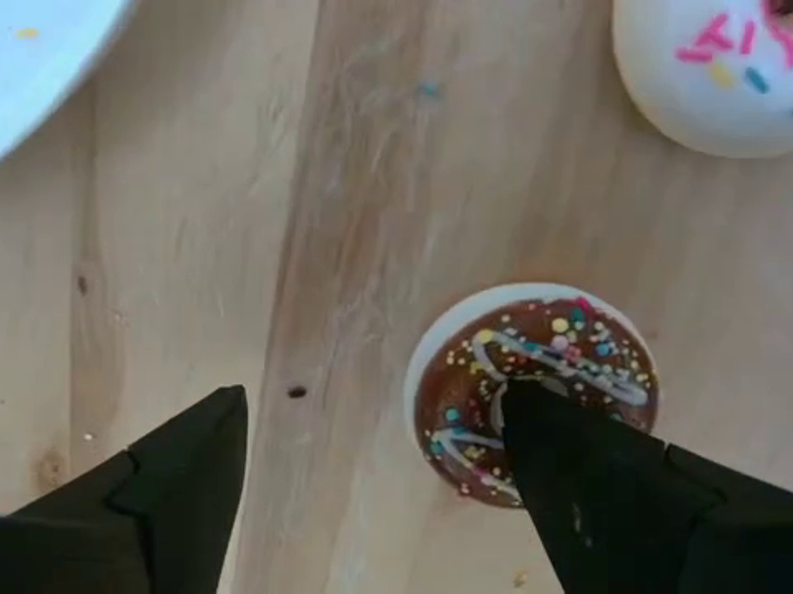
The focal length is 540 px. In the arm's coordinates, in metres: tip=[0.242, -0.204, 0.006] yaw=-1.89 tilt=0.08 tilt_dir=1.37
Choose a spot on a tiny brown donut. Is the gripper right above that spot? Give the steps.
Tiny brown donut: pixel (463, 390)
Where the gripper would land: (370, 350)
Offset right in the picture ≈ 0.019 m
Offset up in the picture ≈ 0.000 m
Picture right, in the arm's axes = (cos(yaw), sin(yaw)) = (cos(-1.89), sin(-1.89)) = (-0.314, -0.949)
Picture up, in the arm's axes = (-sin(yaw), cos(yaw)) = (0.949, -0.314)
Move = offset right × picture right + offset up × picture up = 0.019 × (-0.314, -0.949) + 0.000 × (0.949, -0.314) = (-0.006, -0.018) m
New position = tip + move = (0.242, -0.204) + (-0.006, -0.018) = (0.236, -0.222) m
Distance to move = √((-0.006)² + (-0.018)²) = 0.019 m
Lined up (within 0.02 m)? 0.019 < 0.02, so yes
